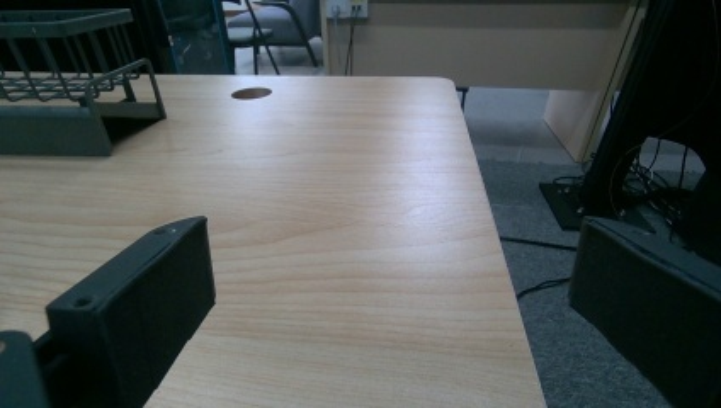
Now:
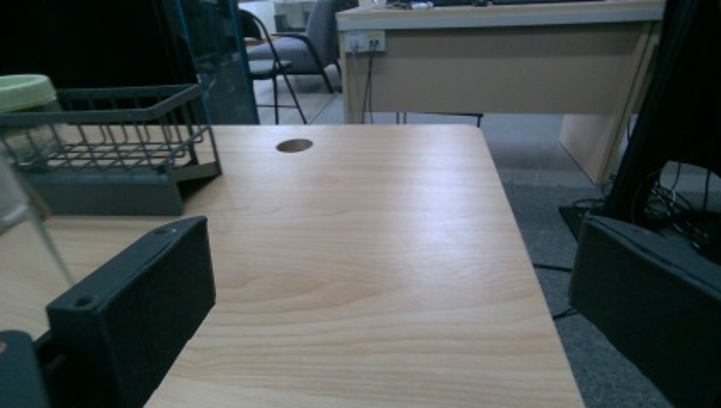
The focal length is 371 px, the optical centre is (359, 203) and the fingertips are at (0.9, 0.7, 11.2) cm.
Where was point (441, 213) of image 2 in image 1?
[398, 156]
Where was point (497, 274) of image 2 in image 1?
[450, 214]
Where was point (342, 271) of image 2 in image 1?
[278, 209]
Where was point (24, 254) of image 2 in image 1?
out of view
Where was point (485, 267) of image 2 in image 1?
[438, 207]
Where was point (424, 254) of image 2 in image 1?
[373, 194]
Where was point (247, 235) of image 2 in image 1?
[180, 175]
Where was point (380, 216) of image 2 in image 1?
[331, 159]
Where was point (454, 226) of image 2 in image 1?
[410, 169]
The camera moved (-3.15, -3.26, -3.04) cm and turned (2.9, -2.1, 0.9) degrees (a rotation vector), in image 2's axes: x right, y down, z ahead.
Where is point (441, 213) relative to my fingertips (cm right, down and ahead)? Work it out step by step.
In image 1: (398, 156)
Lens distortion: small
With the camera's turn undone = (398, 156) rotated by (-2.9, 2.1, -0.9) degrees = (411, 174)
Parallax in y = 174 - 213 = -39 px
Pixels from centre = 174 - 203 = -29 px
Depth = (focal length × move down - pixels from centre × move ahead) / parallax = (371 × (-3.26) - (-29) × (-3.04)) / (-39) = (-1209.46 - 88.16) / (-39) = -1297.62 / (-39) = 33.3 cm
Right of the camera = (x - centre x) × depth / focal length = (441 - 359) × 33.3 / 371 = 7.4 cm
Down from the camera = (y - centre y) × depth / focal length = (213 - 203) × 33.3 / 371 = 0.9 cm
From the fingertips = (right, down, depth) - fingertips = (7.4, 0.9, 33.3) - (0.9, 0.7, 11.2) = (6.5, 0.2, 22.1) cm
Between the fingers? no
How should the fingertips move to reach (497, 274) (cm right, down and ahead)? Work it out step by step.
In image 1: (450, 214)
Lens distortion: small
With the camera's turn undone = (450, 214) rotated by (-2.9, 2.1, -0.9) degrees = (465, 231)
Parallax in y = 231 - 274 = -43 px
Pixels from centre = 231 - 203 = 28 px
Depth = (focal length × move down - pixels from centre × move ahead) / parallax = (371 × (-3.26) - 28 × (-3.04)) / (-43) = (-1209.46 - (-85.12)) / (-43) = -1124.34 / (-43) = 26.1 cm
Right of the camera = (x - centre x) × depth / focal length = (497 - 359) × 26.1 / 371 = 9.7 cm
Down from the camera = (y - centre y) × depth / focal length = (274 - 203) × 26.1 / 371 = 5.0 cm
From the fingertips = (right, down, depth) - fingertips = (9.7, 5.0, 26.1) - (0.9, 0.7, 11.2) = (8.8, 4.3, 14.9) cm
Between the fingers? no
